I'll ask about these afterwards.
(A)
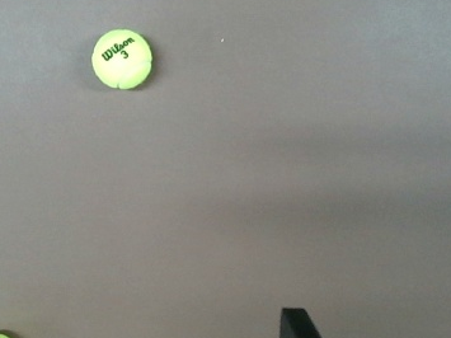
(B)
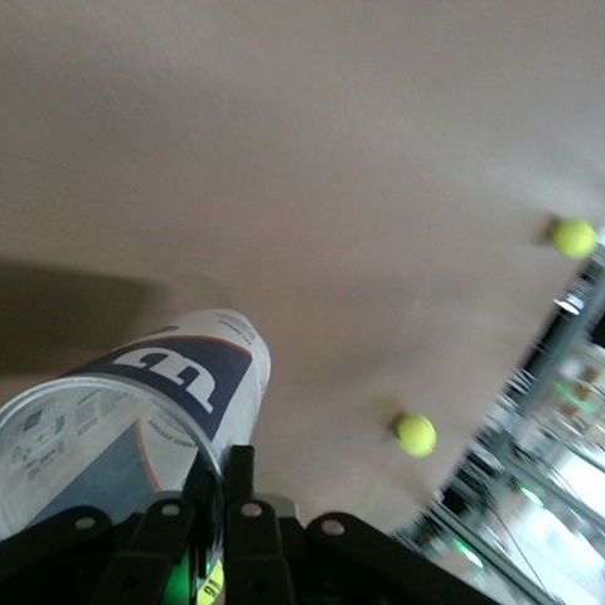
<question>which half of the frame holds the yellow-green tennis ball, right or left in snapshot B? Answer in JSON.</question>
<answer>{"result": "right"}</answer>
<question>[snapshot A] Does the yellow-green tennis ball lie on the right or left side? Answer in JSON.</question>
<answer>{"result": "left"}</answer>
